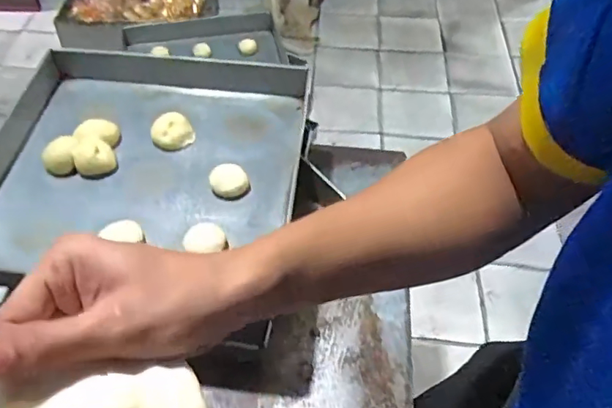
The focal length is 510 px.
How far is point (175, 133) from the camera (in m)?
0.80
